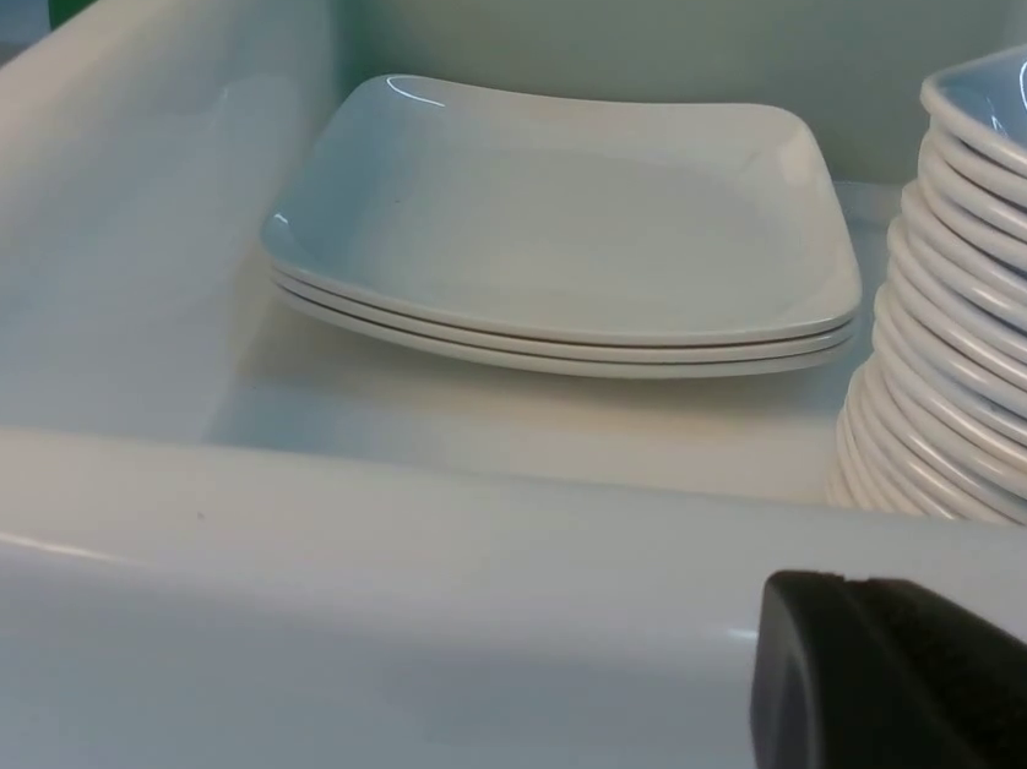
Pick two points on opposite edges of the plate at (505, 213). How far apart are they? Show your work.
Actual size ≈ 23.5 cm
Edges: (284, 192), (848, 239)
Size in pixels = √((848 - 284)² + (239 - 192)²) = 566 px
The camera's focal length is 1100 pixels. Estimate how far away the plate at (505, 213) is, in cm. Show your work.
Distance = focal length · actual size / size in pixels = 1100 · 23.5 / 566 = 45.7 cm
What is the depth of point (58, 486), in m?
0.159
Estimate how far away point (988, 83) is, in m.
0.278
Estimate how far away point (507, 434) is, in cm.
38.4
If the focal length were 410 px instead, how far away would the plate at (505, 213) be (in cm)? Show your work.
Distance = focal length · actual size / size in pixels = 410 · 23.5 / 566 = 17.0 cm
